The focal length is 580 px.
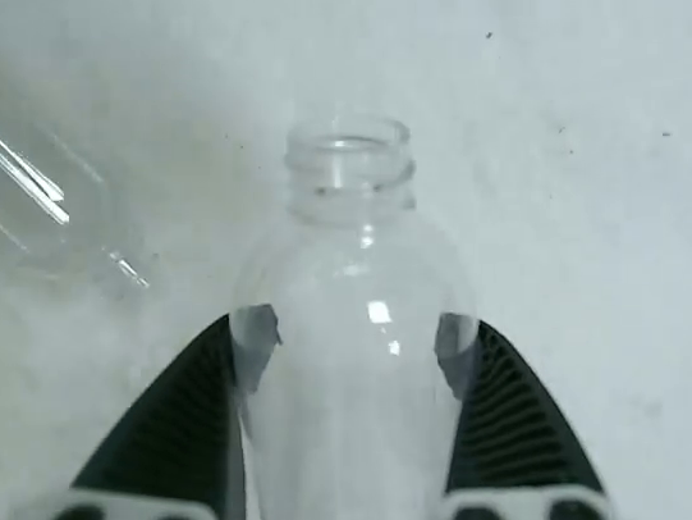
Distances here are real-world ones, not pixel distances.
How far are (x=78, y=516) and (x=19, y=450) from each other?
0.17m

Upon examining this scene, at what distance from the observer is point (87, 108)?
0.18 m

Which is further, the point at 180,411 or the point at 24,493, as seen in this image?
the point at 24,493

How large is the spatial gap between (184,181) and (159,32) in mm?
45

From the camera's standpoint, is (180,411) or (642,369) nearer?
(180,411)

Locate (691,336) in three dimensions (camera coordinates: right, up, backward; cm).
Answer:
(12.3, -2.7, -20.2)

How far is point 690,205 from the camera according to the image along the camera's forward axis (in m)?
0.19

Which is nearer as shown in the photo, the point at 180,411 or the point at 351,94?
the point at 180,411

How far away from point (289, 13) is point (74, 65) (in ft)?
0.22

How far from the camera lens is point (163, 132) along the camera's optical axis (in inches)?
7.32

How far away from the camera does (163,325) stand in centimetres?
20.3

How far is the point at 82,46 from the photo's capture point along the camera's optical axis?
0.18 metres

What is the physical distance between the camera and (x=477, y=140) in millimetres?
184

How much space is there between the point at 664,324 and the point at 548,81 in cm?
9.6

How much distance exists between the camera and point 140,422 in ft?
0.32

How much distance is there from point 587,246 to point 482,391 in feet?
0.35

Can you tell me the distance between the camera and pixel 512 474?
0.09m

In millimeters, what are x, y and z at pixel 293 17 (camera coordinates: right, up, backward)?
(-16, 73, -176)

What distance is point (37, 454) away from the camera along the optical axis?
0.22 metres

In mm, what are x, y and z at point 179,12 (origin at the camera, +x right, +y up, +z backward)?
(-50, 74, -176)
